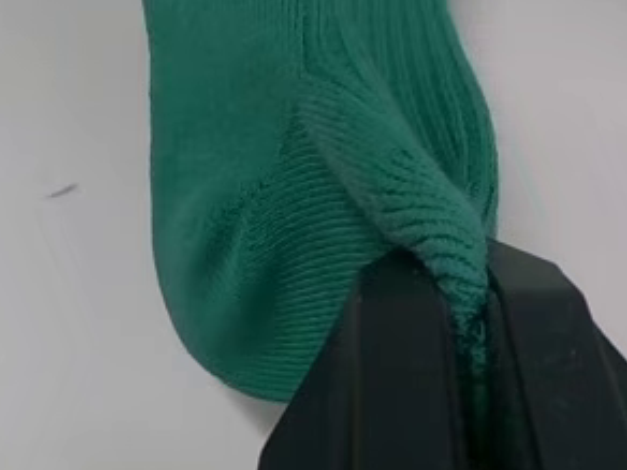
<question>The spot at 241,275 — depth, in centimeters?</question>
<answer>~12.8cm</answer>
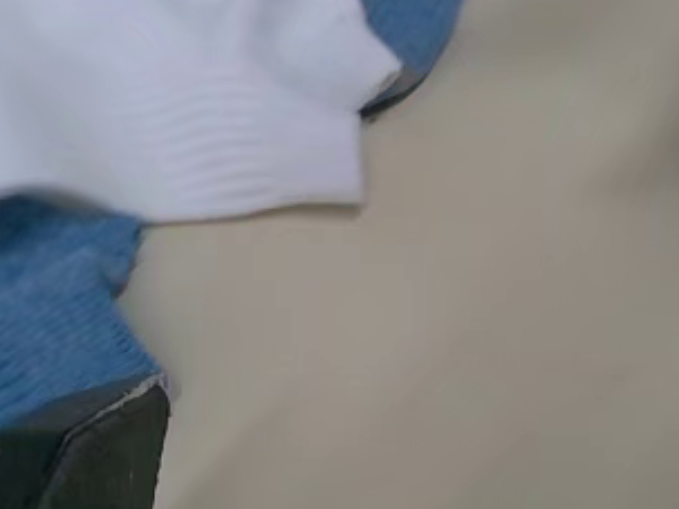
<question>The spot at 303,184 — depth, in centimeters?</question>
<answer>~21.2cm</answer>
